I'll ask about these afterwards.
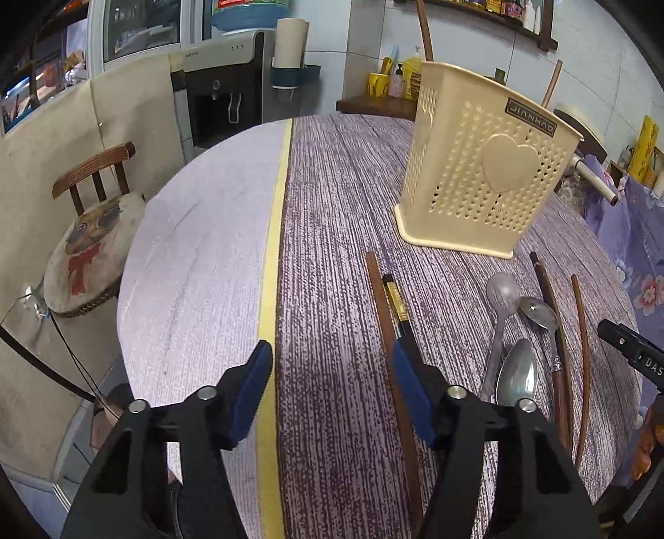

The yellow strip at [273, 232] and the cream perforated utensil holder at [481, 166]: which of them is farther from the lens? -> The yellow strip.
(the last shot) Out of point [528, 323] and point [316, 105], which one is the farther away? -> Point [316, 105].
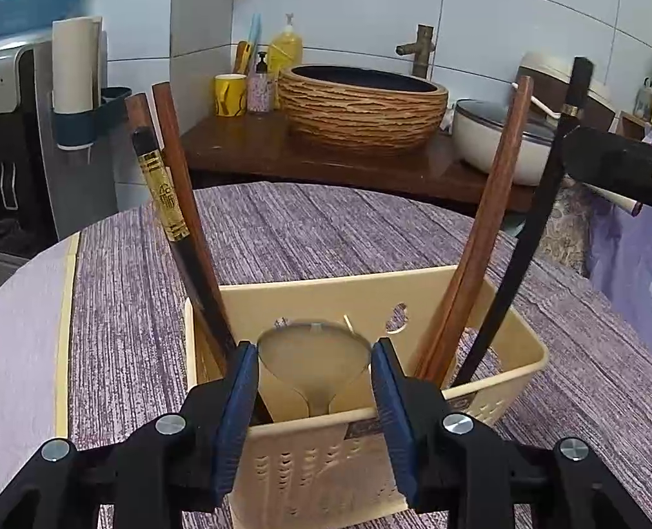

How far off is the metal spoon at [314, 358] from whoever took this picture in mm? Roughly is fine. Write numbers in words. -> One hundred forty-nine millimetres.
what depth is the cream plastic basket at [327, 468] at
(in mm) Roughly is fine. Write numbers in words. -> One hundred forty-two millimetres.
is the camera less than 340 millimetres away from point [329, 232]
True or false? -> False.
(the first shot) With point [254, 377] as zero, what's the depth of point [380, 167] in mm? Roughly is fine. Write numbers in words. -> Two hundred twenty-five millimetres.
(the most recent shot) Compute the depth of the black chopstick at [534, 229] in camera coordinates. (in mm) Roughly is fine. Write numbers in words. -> One hundred thirty millimetres.
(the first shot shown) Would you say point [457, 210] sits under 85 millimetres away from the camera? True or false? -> False.
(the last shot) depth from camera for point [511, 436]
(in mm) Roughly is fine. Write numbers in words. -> Two hundred seventy-seven millimetres.
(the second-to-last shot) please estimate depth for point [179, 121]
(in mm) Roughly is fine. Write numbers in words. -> Six hundred sixty millimetres.
